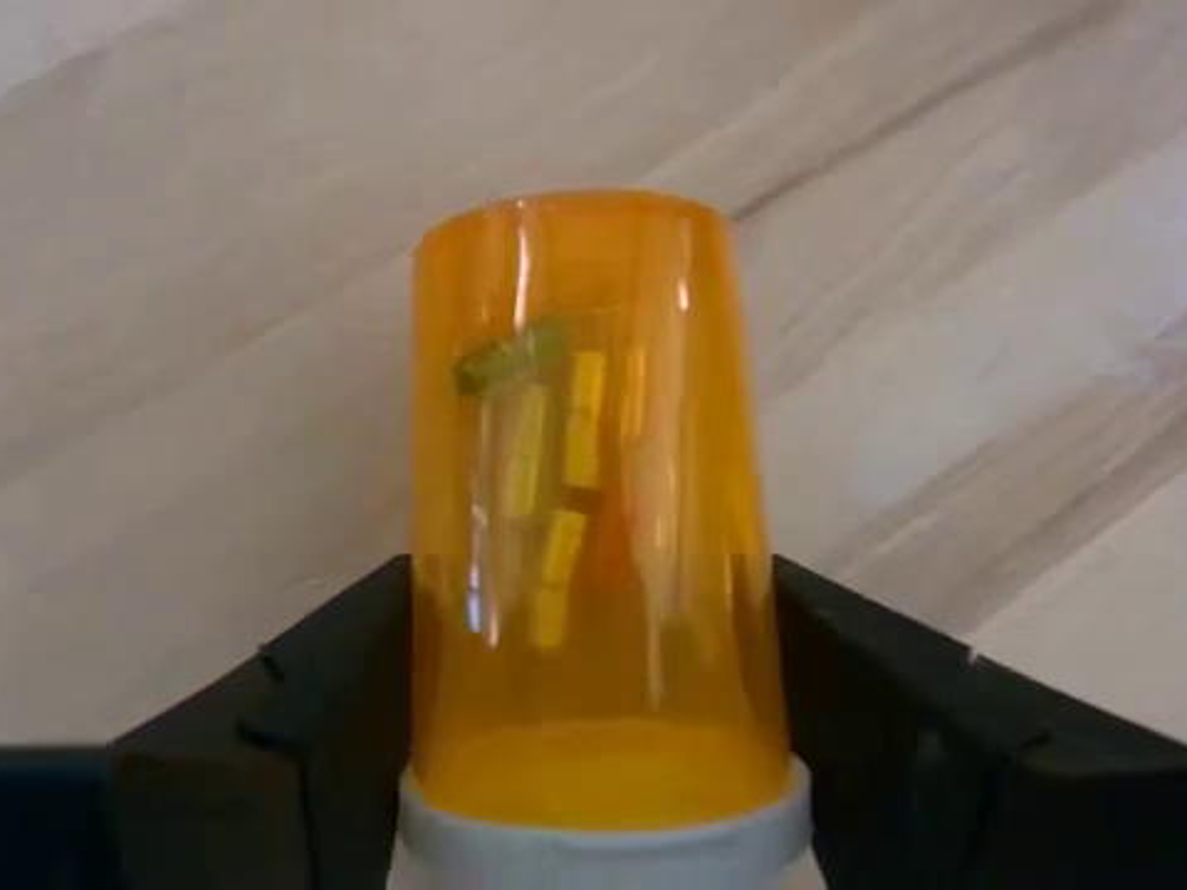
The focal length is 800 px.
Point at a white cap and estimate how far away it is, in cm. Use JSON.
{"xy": [730, 854], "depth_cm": 7.4}
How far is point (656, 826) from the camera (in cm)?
7.4
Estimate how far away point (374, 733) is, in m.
0.076
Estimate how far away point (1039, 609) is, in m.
0.125
